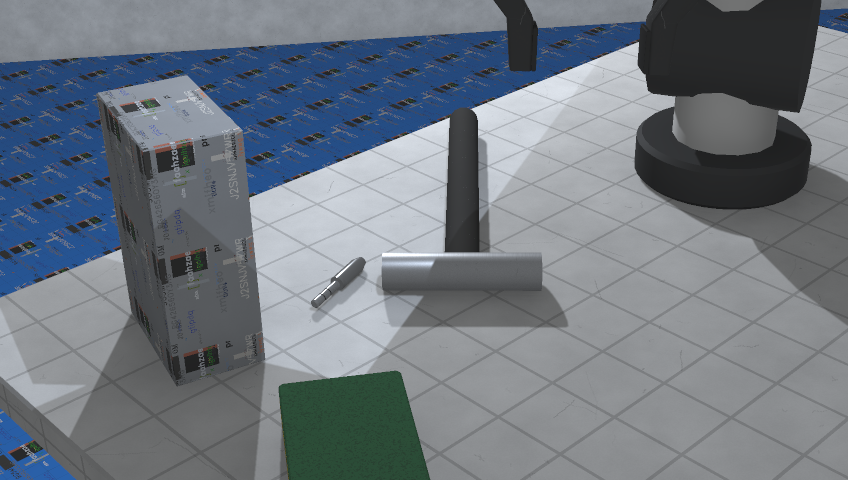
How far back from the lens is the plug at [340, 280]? 0.842 m
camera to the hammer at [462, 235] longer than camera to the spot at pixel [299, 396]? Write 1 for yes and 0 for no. 1
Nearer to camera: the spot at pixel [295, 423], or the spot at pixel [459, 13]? the spot at pixel [295, 423]
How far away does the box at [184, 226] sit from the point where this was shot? 0.705 m
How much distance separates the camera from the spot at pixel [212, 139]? 0.689 m
